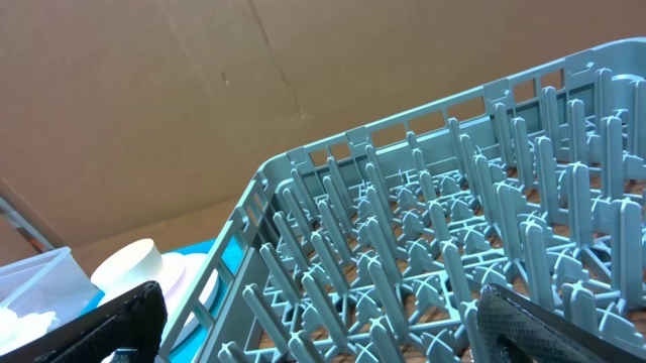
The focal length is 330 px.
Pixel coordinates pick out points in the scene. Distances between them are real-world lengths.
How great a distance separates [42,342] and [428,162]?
1.473 ft

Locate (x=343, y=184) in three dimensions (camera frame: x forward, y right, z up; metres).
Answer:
(0.474, 0.034, -0.006)

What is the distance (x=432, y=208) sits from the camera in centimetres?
27.9

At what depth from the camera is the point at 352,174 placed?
0.485 meters

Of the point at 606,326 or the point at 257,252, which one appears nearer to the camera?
the point at 606,326

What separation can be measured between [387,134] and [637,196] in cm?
34.5

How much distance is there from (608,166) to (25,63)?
92.3 cm

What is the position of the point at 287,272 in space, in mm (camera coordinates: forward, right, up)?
(329, -33, -93)

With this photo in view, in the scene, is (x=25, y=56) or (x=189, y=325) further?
(x=25, y=56)

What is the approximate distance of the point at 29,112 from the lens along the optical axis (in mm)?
690

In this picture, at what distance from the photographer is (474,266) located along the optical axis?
0.286 metres

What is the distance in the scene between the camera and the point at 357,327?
0.287 metres

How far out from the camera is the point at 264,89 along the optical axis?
581 millimetres

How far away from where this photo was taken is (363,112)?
0.574m

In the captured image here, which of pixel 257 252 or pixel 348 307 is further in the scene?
pixel 257 252

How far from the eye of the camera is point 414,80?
0.535 metres

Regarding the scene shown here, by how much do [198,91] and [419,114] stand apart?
401 mm

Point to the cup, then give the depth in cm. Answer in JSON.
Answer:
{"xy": [127, 267], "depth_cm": 37.6}

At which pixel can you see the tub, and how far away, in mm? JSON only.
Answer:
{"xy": [40, 287], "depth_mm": 448}
